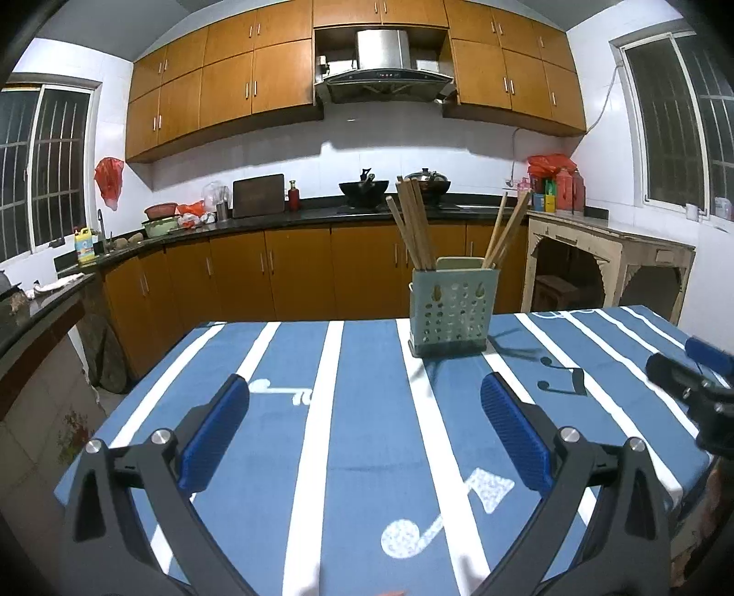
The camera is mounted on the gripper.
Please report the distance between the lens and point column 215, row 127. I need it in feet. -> 4.8 feet
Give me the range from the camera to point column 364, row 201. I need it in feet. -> 5.4 feet
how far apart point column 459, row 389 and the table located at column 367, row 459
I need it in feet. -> 0.5 feet
